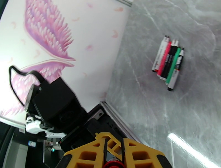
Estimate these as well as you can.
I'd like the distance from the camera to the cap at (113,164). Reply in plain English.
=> Around 6.2 centimeters.
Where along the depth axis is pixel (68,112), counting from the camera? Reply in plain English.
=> 11.0 centimeters or so.
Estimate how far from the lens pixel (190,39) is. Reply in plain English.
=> I'd estimate 26.3 centimeters.
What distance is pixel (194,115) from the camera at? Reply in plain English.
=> Pixel (194,115) sits about 22.7 centimeters away.
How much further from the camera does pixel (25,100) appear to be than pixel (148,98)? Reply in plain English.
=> I'd say 20.8 centimeters.
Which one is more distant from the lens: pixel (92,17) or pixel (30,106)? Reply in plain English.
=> Pixel (92,17) lies farther out.
